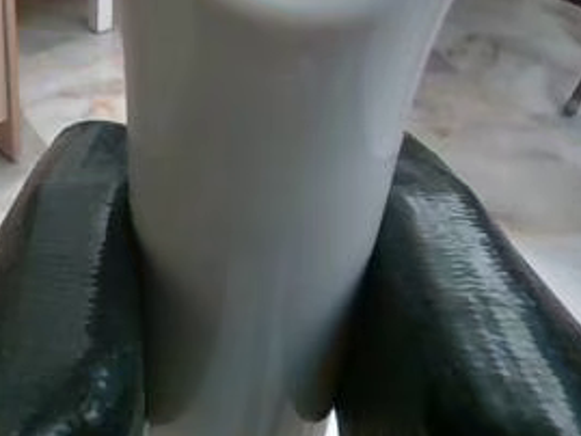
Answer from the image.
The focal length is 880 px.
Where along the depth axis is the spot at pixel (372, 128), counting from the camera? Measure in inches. 2.4 inches.
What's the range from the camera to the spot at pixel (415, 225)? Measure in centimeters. 7.6 centimeters.
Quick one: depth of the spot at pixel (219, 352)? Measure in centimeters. 7.5 centimeters.
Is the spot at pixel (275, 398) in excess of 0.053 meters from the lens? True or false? True.
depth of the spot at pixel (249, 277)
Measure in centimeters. 6.9 centimeters.
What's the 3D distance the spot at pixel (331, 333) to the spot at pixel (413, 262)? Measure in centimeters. 1.0 centimeters.
